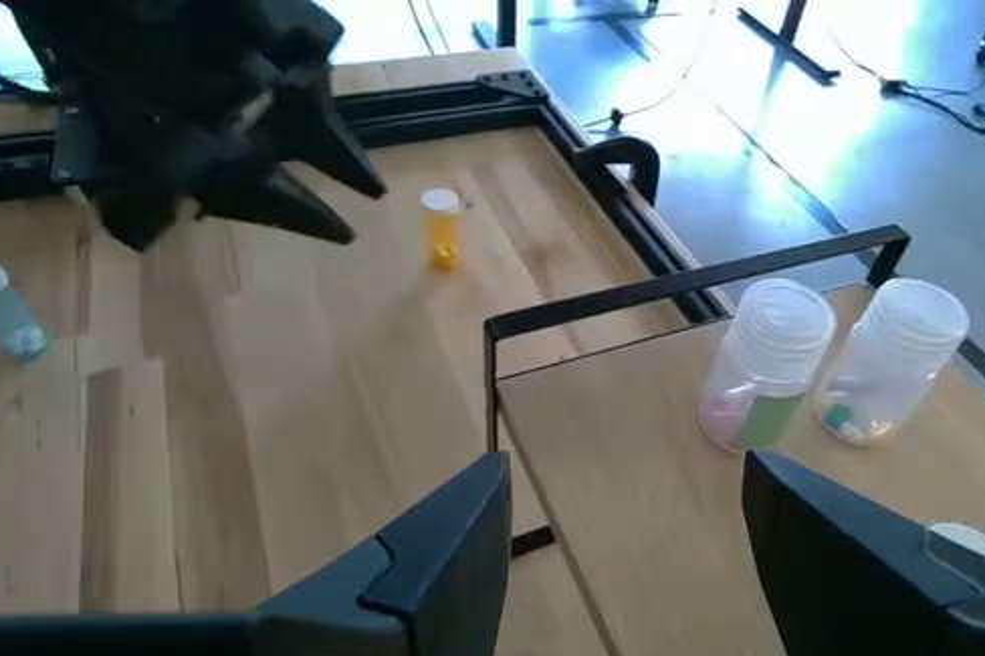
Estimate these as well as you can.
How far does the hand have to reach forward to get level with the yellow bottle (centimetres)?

Still 40 cm.

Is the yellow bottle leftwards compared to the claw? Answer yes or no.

yes

